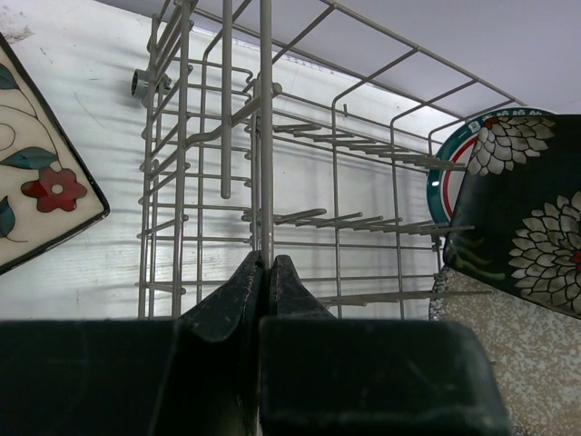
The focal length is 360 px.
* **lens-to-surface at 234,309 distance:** 87 mm.
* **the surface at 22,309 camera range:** 277 mm.
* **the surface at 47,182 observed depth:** 288 mm.
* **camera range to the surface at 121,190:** 329 mm.
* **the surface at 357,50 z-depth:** 476 mm.
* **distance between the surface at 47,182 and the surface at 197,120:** 152 mm.
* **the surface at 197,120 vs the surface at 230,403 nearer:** The surface at 230,403.
